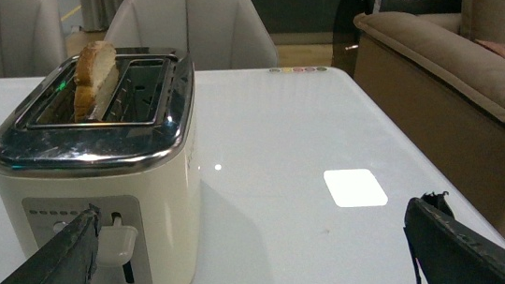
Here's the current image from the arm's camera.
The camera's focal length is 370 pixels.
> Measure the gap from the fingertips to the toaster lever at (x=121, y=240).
0.170 m
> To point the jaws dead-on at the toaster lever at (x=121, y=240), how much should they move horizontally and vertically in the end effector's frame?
left: 0.065 m and down: 0.120 m
